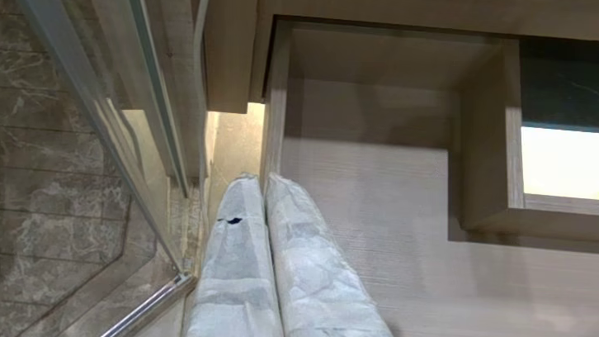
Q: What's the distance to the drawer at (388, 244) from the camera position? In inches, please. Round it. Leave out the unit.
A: 27
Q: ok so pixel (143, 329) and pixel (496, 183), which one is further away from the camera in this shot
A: pixel (143, 329)
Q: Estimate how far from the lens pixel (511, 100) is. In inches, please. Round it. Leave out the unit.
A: 25
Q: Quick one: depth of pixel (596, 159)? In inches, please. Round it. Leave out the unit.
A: 32
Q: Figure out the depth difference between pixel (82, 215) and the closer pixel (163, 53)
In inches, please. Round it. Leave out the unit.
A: 14
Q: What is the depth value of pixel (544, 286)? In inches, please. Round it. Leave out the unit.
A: 28
